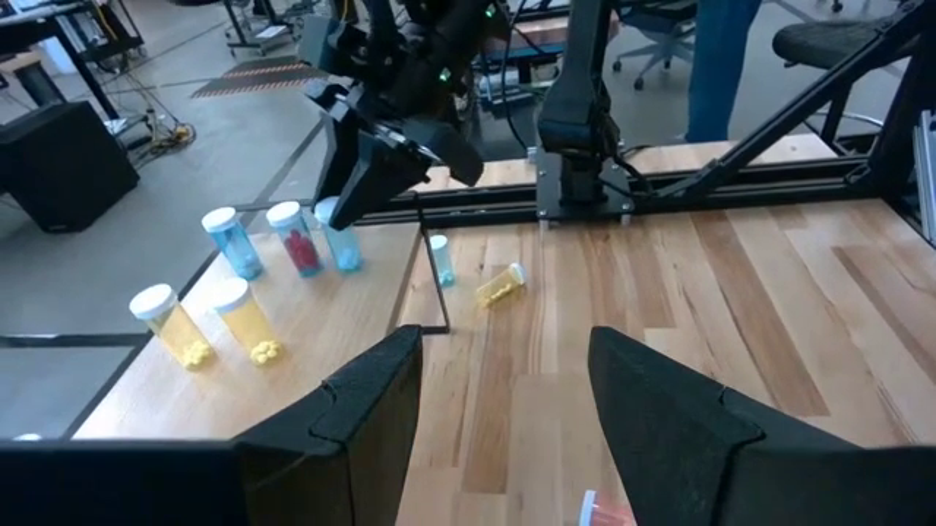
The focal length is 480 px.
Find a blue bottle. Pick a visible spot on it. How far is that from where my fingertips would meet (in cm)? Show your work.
Where the fingertips would meet: at (515, 349), depth ≈ 11.0 cm
Blue bottle: at (223, 225), depth ≈ 37.7 cm
Ahead = object depth - fingertip depth = 37.7 - 11.0 = 26.7 cm
Right of the fingertips ≈ -20.9 cm
Down from the fingertips ≈ -5.2 cm
Straight-line distance = √(ahead² + right² + down²) = √(26.7² + (-20.9)² + (-5.2)²) = 34.3 cm
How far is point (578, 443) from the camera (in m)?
0.40
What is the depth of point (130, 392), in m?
0.33
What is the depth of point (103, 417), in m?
0.31
